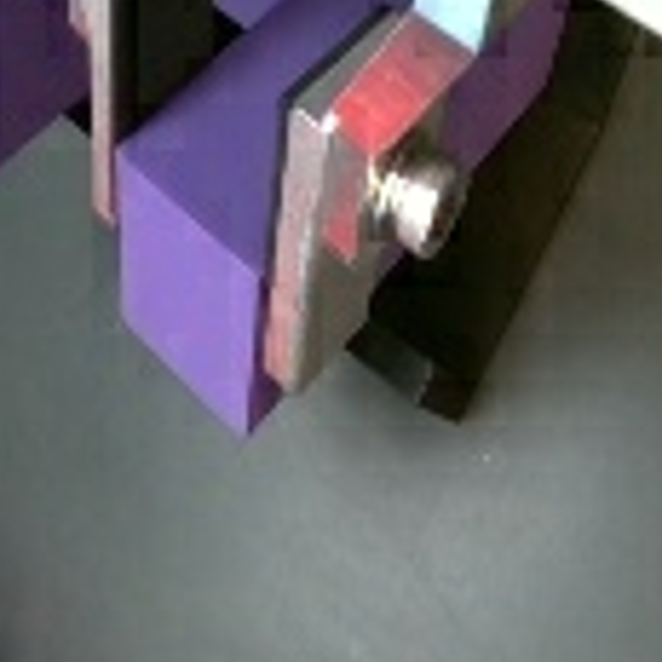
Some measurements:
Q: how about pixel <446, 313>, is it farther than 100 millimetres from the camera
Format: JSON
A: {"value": true}
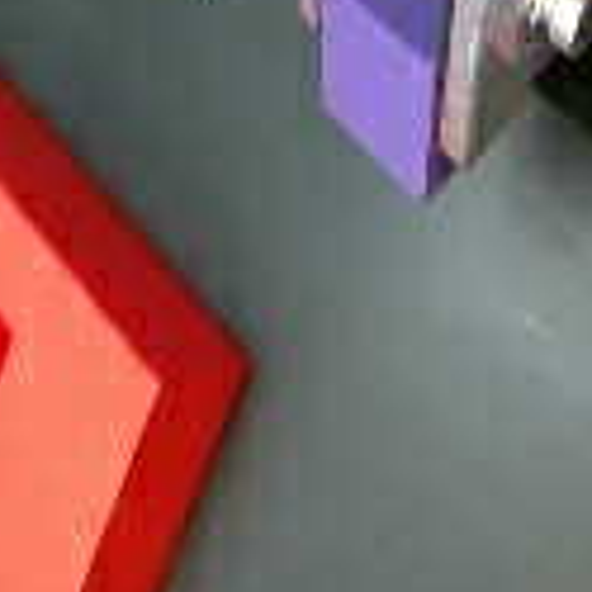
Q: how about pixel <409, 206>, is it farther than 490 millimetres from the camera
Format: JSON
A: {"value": false}
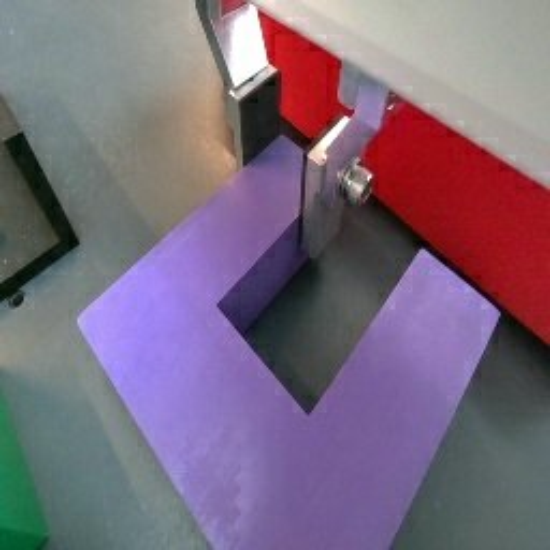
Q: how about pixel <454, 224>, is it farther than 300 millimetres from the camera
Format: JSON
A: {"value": false}
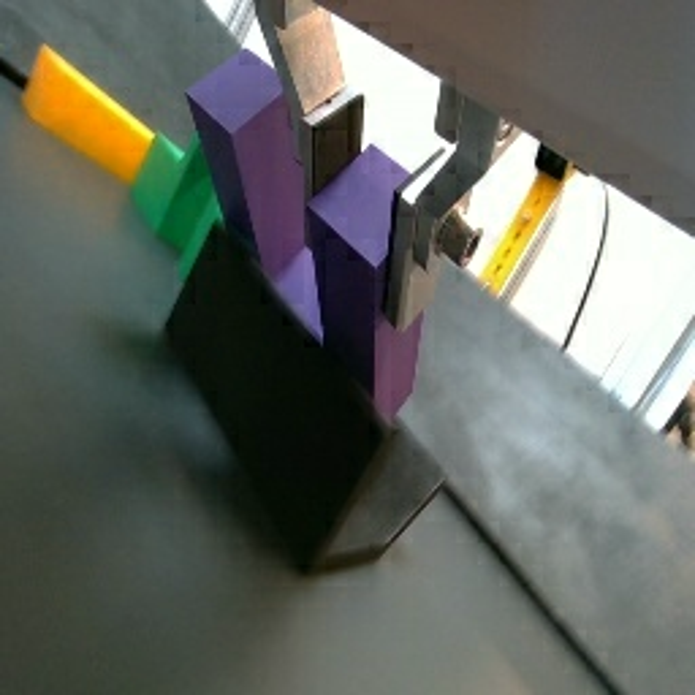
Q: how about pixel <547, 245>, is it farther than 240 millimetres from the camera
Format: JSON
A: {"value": true}
